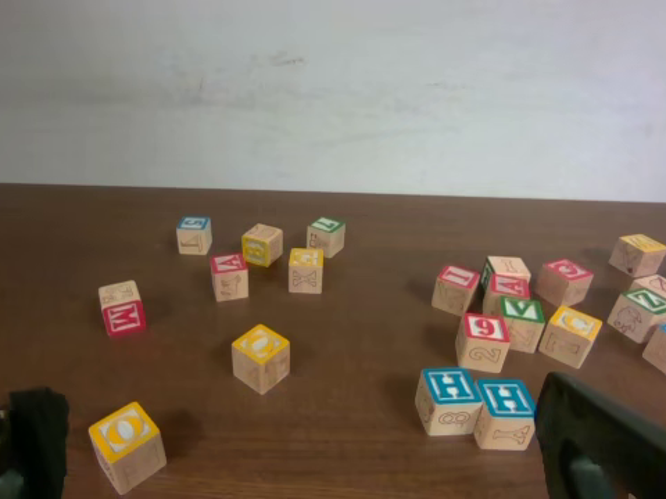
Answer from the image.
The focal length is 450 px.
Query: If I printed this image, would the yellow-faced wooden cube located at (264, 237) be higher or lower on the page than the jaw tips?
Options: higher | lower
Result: higher
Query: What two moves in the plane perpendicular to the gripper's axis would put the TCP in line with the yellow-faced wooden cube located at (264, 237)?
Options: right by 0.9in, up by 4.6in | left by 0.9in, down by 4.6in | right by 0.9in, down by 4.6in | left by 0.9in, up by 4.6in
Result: left by 0.9in, down by 4.6in
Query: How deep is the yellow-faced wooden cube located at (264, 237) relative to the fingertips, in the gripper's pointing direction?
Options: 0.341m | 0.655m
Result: 0.341m
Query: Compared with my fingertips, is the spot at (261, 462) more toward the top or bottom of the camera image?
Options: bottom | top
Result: bottom
